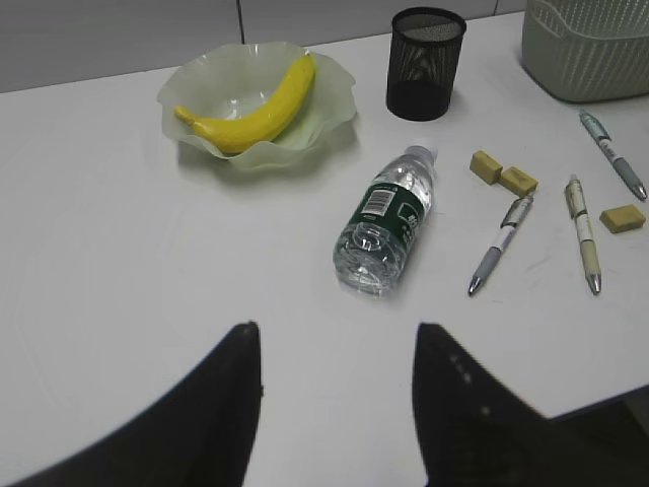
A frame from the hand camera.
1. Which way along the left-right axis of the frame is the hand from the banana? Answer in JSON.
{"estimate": "right"}
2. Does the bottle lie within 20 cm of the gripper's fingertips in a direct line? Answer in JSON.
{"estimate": false}
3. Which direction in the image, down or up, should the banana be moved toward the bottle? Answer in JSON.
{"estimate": "down"}
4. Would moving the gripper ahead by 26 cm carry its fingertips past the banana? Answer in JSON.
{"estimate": false}
